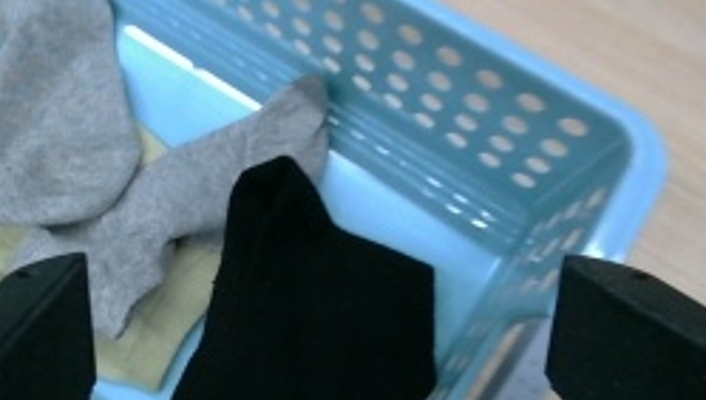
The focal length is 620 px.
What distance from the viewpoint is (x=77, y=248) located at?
0.22 m

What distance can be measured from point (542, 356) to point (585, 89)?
80 millimetres

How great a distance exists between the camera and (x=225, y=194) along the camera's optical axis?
0.25 m

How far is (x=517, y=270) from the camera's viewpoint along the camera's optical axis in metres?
0.23

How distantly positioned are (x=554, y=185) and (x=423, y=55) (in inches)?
2.69

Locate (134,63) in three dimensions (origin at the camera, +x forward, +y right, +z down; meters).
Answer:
(0.280, -0.101, -0.063)

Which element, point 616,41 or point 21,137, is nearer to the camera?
point 21,137

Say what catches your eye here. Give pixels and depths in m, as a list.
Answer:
- grey socks (94, 165): 0.248 m
- black sock (307, 336): 0.223 m
- blue basket (574, 146): 0.213 m

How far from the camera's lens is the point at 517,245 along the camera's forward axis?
256 mm

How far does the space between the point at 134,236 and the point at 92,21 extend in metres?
0.11

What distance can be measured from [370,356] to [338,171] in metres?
0.08

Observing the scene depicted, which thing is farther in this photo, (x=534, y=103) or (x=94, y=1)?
(x=94, y=1)

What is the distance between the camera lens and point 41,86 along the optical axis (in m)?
0.26

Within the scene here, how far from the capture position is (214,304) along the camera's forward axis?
22.4 cm

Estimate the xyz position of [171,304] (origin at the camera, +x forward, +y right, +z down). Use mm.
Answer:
(242, -74, 43)

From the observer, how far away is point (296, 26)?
0.822ft

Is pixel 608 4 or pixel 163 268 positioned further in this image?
pixel 608 4

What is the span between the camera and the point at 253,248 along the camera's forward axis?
227 millimetres
